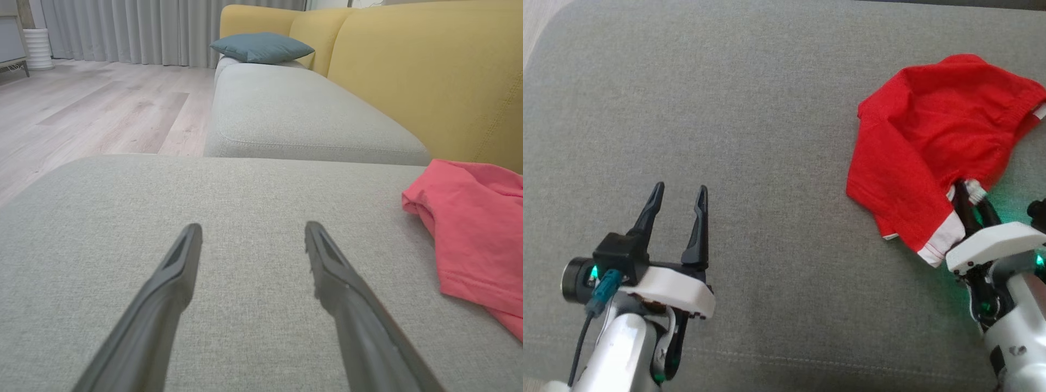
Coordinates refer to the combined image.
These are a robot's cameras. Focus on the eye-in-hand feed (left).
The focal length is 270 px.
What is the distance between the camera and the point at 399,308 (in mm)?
207

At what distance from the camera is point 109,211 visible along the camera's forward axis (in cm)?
28.2

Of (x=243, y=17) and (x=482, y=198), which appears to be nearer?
(x=482, y=198)

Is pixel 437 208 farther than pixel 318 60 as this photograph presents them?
No

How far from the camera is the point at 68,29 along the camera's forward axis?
118.58 inches

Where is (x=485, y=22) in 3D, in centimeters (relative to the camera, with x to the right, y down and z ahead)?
(51.0, -39.7, 60.7)

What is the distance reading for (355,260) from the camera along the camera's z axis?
24.4cm

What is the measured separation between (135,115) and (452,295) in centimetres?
182.0

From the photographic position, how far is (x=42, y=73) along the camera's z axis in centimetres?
241.1

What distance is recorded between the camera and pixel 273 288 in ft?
0.696

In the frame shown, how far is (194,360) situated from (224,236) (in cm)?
11.3

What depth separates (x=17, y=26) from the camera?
6.881ft

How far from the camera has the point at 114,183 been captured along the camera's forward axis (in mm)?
333

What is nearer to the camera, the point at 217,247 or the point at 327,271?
the point at 327,271

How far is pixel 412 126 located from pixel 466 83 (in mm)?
183

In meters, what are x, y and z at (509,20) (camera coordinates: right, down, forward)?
(0.521, -0.368, 0.555)

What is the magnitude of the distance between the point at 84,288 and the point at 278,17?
2.830m
